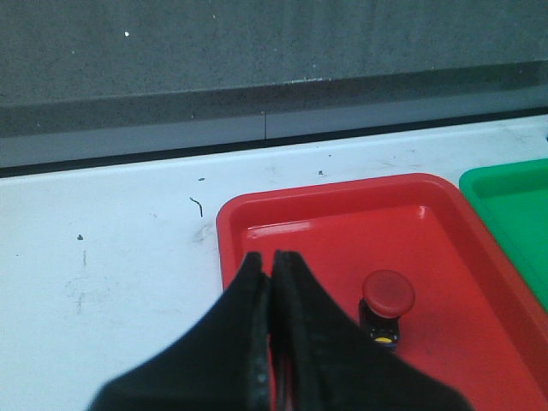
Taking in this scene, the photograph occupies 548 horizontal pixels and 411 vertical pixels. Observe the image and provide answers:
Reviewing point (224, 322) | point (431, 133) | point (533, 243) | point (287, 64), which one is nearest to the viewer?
point (224, 322)

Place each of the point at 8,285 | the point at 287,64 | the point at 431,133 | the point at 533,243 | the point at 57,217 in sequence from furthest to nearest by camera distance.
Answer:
the point at 431,133
the point at 287,64
the point at 57,217
the point at 533,243
the point at 8,285

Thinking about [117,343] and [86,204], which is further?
[86,204]

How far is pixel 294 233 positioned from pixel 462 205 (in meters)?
0.178

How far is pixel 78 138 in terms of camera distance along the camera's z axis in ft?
1.671

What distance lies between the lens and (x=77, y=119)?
48.8cm

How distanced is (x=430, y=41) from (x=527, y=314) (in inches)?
14.99

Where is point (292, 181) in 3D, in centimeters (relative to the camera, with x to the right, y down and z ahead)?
(2.2, -0.6, 51.8)

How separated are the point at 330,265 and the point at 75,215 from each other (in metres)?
0.288

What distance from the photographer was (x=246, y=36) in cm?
51.6

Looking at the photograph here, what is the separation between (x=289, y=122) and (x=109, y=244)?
26.5cm

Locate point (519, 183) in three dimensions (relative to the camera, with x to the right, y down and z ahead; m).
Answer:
(0.284, -0.003, 0.491)

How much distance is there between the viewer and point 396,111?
571mm

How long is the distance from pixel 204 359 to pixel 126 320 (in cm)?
34.7

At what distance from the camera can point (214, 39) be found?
1.684 ft

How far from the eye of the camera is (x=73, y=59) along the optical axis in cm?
50.4

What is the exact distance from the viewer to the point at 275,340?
0.104 m

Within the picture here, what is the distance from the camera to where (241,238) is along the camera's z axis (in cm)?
44.6

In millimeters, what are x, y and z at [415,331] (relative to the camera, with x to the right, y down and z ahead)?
(124, 127, 371)

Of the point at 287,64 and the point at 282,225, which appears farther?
the point at 287,64

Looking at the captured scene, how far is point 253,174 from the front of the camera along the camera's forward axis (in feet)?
1.735

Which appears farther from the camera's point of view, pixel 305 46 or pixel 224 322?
pixel 305 46
